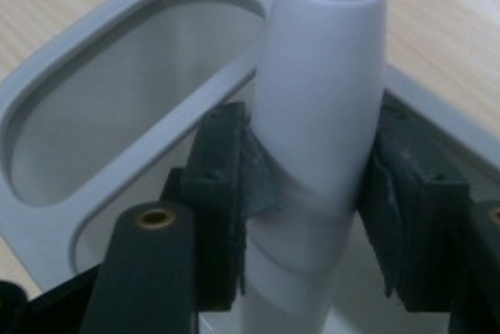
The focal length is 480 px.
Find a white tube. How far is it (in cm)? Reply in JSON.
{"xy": [322, 62], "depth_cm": 7.7}
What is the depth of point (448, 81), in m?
0.229
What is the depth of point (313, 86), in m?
0.078
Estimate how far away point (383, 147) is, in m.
0.088
